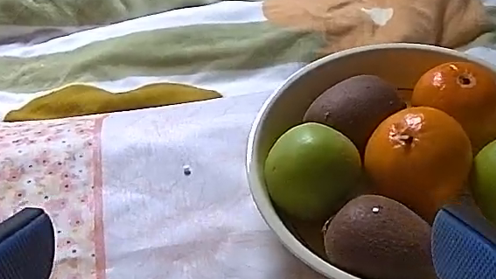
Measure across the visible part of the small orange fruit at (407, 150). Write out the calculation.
True size ≈ 5.9 cm
Edge pixels: (374, 131), (465, 183)
Apparent size = √((465 − 374)² + (183 − 131)²) = 105 px
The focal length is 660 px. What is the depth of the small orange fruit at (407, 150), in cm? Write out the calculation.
Distance = focal length × true size / apparent size = 660 × 5.9 / 105 = 37.1 cm
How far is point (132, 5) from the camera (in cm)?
84.7
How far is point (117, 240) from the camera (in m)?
0.369
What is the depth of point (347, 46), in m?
0.753
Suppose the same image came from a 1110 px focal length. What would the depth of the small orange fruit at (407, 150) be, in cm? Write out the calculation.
Distance = focal length × true size / apparent size = 1110 × 5.9 / 105 = 62.4 cm
